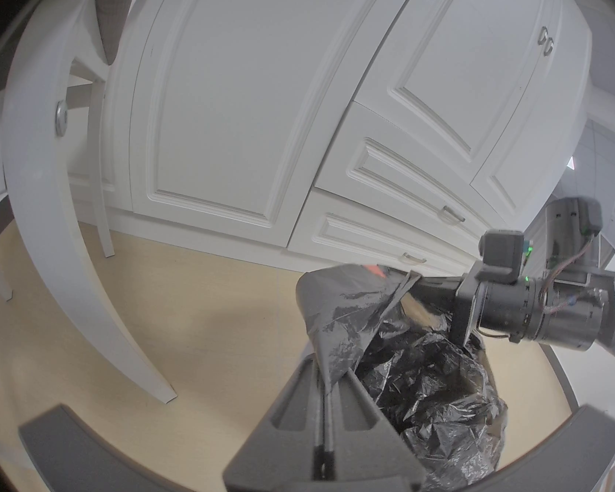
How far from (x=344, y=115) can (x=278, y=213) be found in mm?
244

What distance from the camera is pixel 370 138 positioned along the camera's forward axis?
333 millimetres

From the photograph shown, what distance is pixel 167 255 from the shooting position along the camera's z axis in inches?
16.99

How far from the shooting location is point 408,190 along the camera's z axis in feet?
1.334

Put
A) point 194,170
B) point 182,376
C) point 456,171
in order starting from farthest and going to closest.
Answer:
point 456,171
point 194,170
point 182,376

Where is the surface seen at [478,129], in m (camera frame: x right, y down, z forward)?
(0.410, -0.297, 0.318)

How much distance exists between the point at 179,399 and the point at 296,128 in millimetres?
507

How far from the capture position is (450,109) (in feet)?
0.974

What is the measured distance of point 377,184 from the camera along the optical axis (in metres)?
0.397

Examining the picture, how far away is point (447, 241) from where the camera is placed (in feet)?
1.715

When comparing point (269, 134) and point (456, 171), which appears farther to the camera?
point (456, 171)

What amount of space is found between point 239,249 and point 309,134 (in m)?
0.324

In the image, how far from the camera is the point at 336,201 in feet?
1.382

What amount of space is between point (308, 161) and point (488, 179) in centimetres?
52.7

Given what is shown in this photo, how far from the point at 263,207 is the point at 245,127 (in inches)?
6.66

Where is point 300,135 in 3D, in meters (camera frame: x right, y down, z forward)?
(-0.015, -0.206, 0.331)

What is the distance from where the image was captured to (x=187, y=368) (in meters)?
0.264

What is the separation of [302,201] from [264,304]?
0.834 feet

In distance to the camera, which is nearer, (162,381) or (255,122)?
(162,381)

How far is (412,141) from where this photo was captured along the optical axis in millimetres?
337

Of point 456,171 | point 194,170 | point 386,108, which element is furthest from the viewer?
point 456,171

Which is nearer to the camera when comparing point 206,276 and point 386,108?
point 386,108

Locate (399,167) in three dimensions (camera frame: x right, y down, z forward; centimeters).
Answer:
(19.7, -17.4, 37.3)
